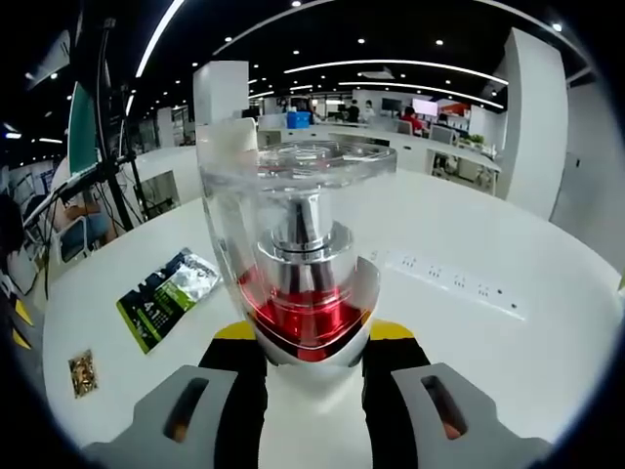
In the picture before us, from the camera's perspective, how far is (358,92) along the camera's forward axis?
4.506 metres

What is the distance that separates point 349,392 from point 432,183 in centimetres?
66.9

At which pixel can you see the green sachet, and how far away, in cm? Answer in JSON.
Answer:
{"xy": [165, 298], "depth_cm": 20.6}

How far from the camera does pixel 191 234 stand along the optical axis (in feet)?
1.134

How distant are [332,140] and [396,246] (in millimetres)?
2415

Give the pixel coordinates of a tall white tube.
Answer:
(227, 137)

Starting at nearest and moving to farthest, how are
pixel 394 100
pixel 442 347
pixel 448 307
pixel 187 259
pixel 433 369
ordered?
1. pixel 433 369
2. pixel 442 347
3. pixel 448 307
4. pixel 187 259
5. pixel 394 100

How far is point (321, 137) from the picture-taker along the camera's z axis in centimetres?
242.8

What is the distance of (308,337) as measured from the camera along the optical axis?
6.1 cm

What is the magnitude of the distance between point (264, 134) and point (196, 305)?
141.08 inches

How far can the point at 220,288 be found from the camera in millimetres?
233

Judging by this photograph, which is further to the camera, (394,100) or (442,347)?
(394,100)

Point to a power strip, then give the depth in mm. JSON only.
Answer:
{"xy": [444, 284], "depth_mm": 228}

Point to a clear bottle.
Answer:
(298, 244)

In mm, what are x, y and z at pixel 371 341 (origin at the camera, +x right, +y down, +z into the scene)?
(25, 48, 78)

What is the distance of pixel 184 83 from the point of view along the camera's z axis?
346.9 cm

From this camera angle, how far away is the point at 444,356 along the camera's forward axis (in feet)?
0.474

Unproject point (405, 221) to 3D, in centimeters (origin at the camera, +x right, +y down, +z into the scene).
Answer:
(18.0, -1.8, 37.6)

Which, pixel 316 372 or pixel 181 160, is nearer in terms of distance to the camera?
pixel 316 372

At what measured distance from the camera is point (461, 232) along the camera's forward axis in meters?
0.337

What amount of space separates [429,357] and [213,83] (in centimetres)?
494.6
